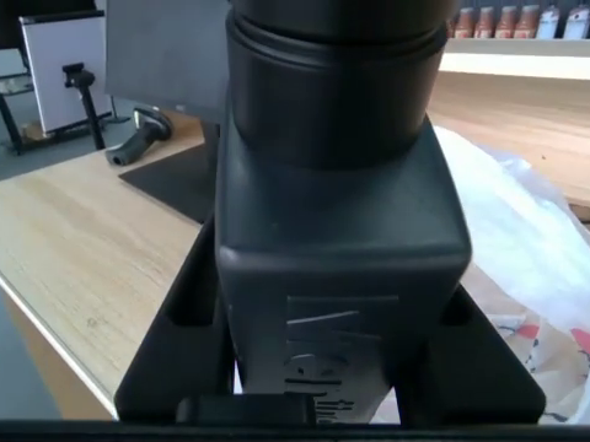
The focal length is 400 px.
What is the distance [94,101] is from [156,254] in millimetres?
771

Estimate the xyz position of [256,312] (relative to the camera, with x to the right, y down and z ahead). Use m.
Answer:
(-0.006, 0.015, 0.065)

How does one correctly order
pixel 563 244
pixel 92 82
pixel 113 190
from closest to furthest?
pixel 563 244
pixel 113 190
pixel 92 82

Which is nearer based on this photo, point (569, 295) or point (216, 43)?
point (569, 295)

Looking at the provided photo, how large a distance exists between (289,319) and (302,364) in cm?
1.8

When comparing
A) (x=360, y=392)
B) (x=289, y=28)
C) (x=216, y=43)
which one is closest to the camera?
(x=289, y=28)

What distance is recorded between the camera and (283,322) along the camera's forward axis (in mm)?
67

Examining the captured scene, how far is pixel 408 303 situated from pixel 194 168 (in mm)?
599

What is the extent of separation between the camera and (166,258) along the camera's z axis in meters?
0.436

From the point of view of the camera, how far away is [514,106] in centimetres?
49.7

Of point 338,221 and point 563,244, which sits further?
point 563,244

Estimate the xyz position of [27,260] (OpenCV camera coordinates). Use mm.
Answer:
(-298, 45, 436)

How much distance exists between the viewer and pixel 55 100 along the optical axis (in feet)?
3.149

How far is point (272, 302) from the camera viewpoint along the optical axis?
0.063 m

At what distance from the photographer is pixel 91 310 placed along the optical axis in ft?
1.191

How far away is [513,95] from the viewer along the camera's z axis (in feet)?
1.614

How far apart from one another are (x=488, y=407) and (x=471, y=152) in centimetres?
24.9

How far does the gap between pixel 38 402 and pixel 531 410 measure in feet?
5.349

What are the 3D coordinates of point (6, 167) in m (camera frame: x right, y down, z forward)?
(-2.241, -0.416, 3.029)

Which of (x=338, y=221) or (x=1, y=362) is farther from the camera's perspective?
(x=1, y=362)

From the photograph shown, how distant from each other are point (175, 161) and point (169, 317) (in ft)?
2.015

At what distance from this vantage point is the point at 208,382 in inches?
2.68

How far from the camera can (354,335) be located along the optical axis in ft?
0.234
